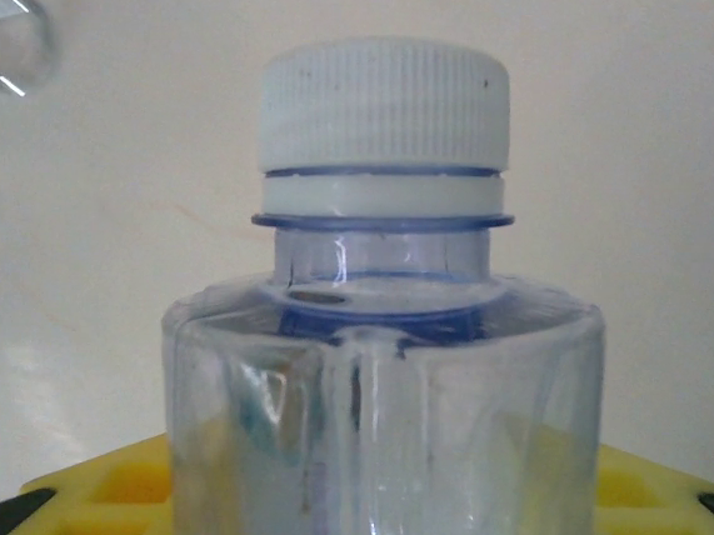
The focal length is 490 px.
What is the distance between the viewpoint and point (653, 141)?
0.731ft

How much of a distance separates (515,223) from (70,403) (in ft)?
0.694

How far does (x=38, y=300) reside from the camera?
0.728 ft

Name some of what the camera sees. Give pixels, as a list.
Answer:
- clear bottle (384,375)

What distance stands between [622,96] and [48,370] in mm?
290

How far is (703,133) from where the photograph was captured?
22.3 cm

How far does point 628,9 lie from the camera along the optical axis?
23.2 cm

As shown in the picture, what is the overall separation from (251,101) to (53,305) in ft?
0.423

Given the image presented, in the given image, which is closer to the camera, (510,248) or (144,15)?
(510,248)

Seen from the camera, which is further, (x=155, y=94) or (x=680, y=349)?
(x=155, y=94)

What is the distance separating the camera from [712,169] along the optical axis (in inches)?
8.67

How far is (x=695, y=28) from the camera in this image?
230 millimetres

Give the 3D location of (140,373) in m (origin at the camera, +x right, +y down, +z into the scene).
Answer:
(-0.094, 0.046, 0.216)

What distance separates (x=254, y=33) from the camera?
0.775 ft

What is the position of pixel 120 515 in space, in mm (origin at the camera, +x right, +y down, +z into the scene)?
(-29, 30, 60)

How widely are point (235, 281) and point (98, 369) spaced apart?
0.072m

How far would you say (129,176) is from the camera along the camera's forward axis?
22.9 cm
